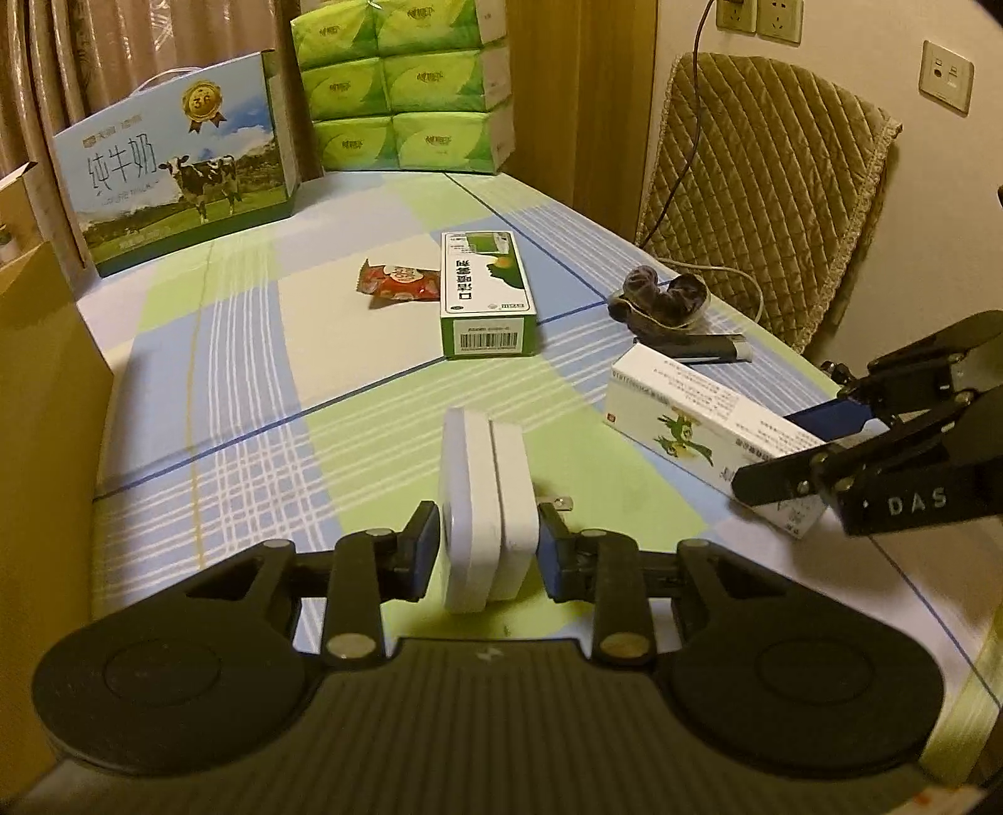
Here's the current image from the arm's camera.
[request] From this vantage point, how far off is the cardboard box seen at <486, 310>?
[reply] Close to 10.7 inches.
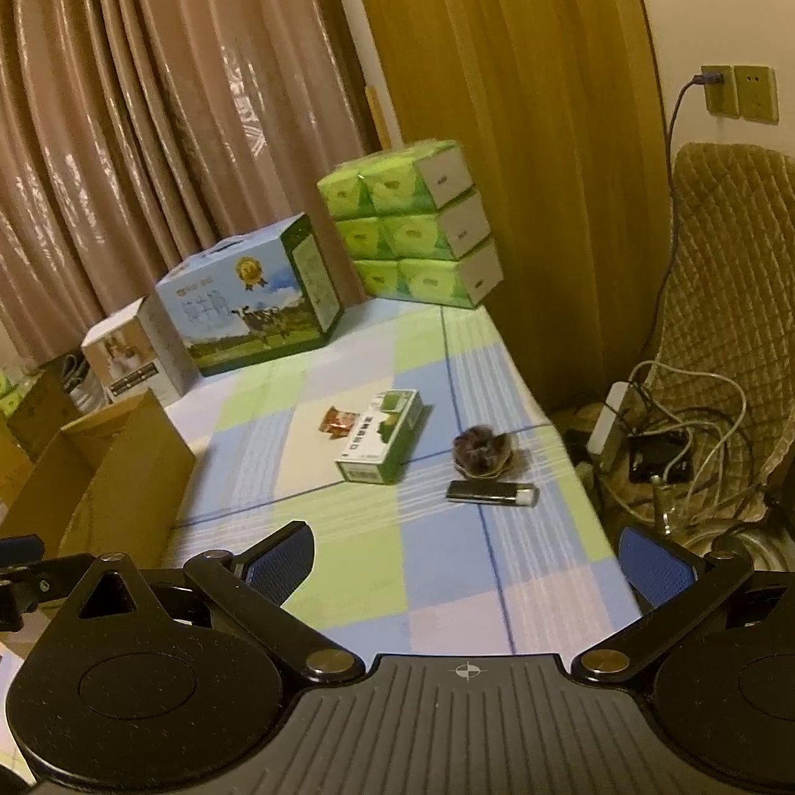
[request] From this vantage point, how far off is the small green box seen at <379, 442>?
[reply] Close to 18.7 inches.
